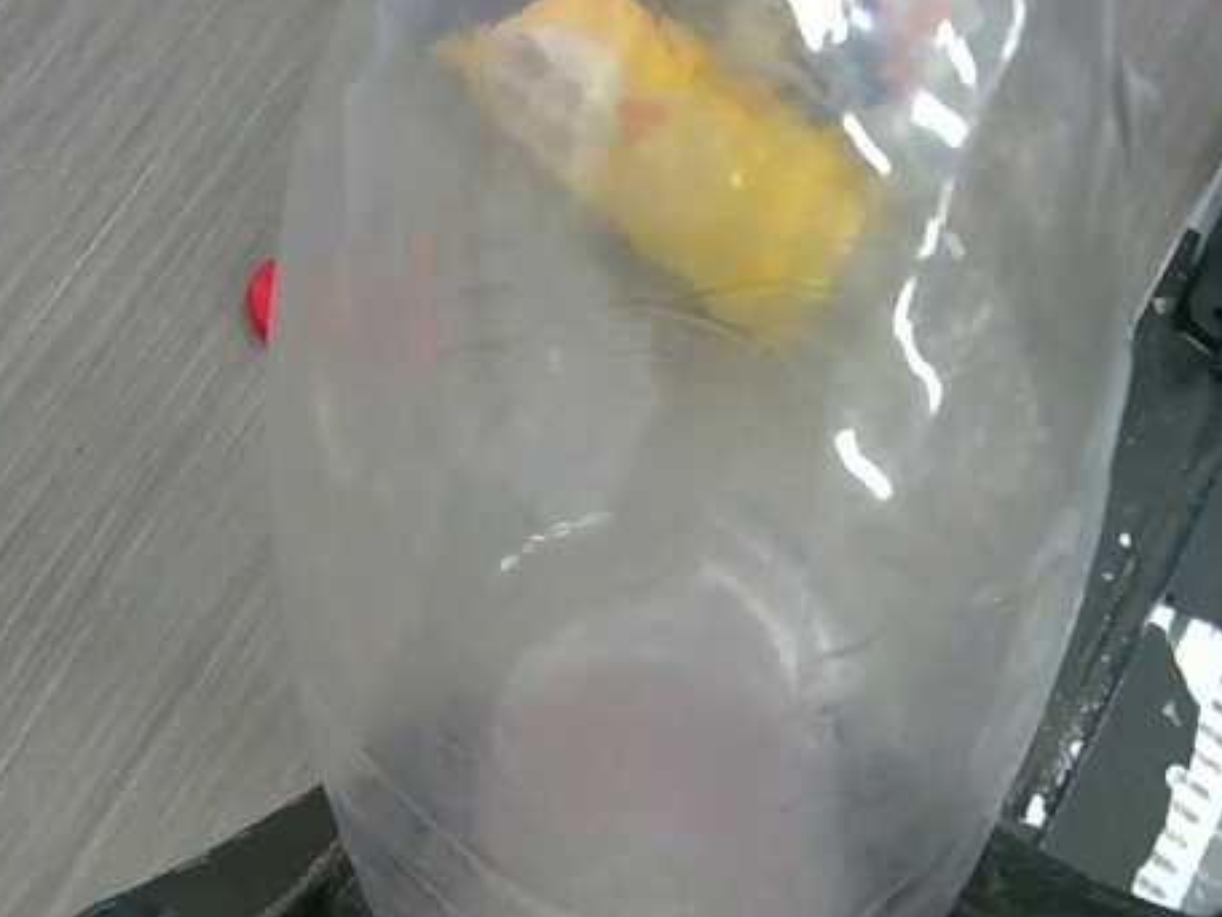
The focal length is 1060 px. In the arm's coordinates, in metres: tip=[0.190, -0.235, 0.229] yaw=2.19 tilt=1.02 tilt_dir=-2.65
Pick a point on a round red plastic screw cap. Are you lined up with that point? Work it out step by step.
Round red plastic screw cap: at (261, 293)
Spot straight below the gripper: (504, 716)
Offset right in the picture ~ -0.082 m
Offset up in the picture ~ 0.136 m
Picture right, in the arm's axes = (cos(yaw), sin(yaw)) = (cos(2.19), sin(2.19)) = (-0.580, 0.814)
Picture up, in the arm's axes = (-sin(yaw), cos(yaw)) = (-0.814, -0.580)
Move = offset right * picture right + offset up * picture up = -0.082 * (-0.580, 0.814) + 0.136 * (-0.814, -0.580) = (-0.063, -0.146) m
New position = tip + move = (0.190, -0.235) + (-0.063, -0.146) = (0.127, -0.381) m
Distance to move = sqrt((-0.063)**2 + (-0.146)**2) = 0.159 m
Lined up (within 0.02 m)? 0.159 >= 0.02, so no
